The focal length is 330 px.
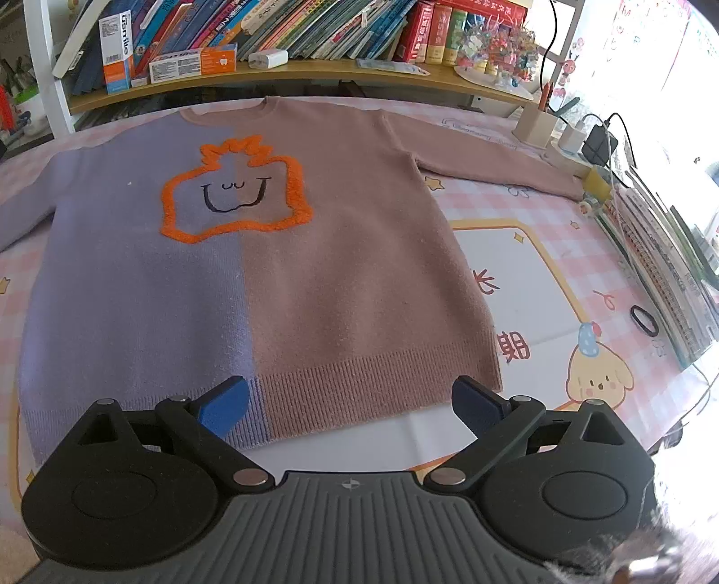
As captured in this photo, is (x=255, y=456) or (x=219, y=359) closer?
(x=255, y=456)

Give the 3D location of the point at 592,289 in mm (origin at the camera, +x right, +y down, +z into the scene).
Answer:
(259, -12, 290)

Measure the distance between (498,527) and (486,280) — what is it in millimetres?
256

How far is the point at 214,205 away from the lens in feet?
0.904

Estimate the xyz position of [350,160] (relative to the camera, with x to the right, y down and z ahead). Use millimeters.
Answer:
(2, -151, 340)

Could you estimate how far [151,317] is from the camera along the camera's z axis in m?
0.201

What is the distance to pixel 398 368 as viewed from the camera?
0.690 ft

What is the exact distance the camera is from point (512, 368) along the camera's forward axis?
226 mm

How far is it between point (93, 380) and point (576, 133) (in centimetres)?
66.0

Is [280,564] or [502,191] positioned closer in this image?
[280,564]

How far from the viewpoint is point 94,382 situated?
0.170m

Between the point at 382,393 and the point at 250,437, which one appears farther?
the point at 382,393

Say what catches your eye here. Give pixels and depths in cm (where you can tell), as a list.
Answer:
- black hair tie (643, 320)
- pink checked table cover (539, 216): 34.7 cm
- sweater (288, 252): 24.9 cm
- bookshelf (288, 72): 43.3 cm

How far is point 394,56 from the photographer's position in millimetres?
506

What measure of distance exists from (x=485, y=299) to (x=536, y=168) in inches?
11.45

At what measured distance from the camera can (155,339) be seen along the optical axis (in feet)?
0.636

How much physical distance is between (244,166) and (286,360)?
8.51 inches

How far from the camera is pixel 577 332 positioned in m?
0.254
